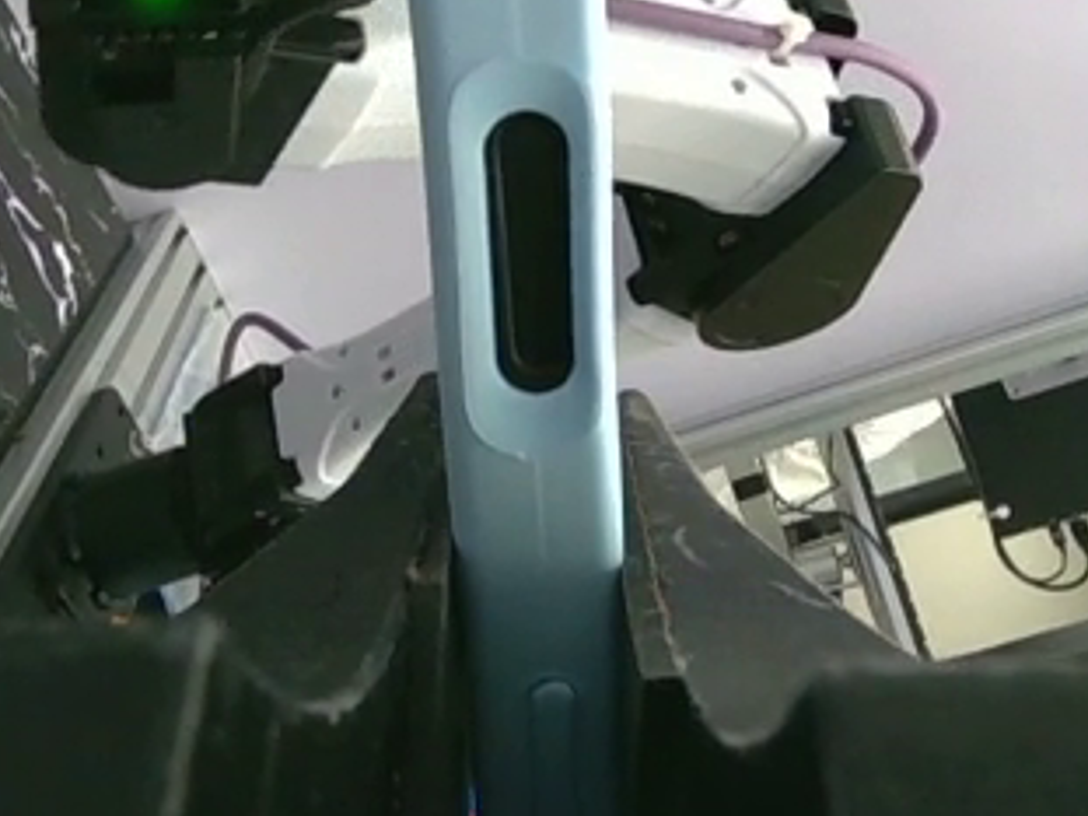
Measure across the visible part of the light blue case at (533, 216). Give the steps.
Actual size ≈ 1.1 cm
Edge pixels: (432, 223), (610, 212)
Size in the image = √((610 − 432)² + (223 − 212)²) = 178 px
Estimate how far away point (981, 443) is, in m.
1.13
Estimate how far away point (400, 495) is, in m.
0.10
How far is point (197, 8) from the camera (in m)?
0.32
